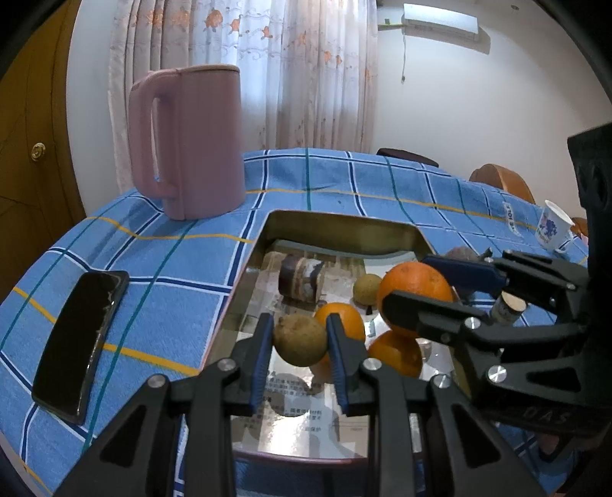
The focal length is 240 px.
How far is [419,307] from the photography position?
0.096 m

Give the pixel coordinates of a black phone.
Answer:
(80, 340)

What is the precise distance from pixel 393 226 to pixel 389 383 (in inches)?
6.95

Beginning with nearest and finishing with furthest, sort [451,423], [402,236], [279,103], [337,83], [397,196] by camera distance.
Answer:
[451,423]
[402,236]
[397,196]
[279,103]
[337,83]

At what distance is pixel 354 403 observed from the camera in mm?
65

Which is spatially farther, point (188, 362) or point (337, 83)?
point (337, 83)

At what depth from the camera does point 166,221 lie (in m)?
0.290

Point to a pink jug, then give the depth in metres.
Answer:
[186,142], 0.239 metres

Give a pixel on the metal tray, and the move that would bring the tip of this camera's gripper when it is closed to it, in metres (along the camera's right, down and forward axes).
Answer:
(340, 226), offset (0.040, -0.068, 0.093)

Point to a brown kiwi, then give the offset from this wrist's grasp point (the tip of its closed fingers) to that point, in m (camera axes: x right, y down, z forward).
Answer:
(300, 338), offset (0.001, 0.000, -0.029)

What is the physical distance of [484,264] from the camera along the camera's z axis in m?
0.108

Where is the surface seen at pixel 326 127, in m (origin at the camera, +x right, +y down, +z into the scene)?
(0.201, -1.003, 1.533)

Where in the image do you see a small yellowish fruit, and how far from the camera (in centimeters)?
(367, 290), 17.8 centimeters

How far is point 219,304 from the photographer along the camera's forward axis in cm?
18.0

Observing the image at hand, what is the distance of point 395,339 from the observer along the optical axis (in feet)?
0.405

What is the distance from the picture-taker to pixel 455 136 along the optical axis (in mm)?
1789

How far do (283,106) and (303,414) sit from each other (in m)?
1.442

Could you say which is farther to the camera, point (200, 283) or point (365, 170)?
point (365, 170)

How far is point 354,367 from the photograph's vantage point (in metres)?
0.077

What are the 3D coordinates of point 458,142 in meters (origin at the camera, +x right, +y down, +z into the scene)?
(1.677, -1.260, 1.801)

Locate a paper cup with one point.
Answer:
[551, 226]

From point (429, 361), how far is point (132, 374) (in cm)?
21.2

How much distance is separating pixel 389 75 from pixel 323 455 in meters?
2.828
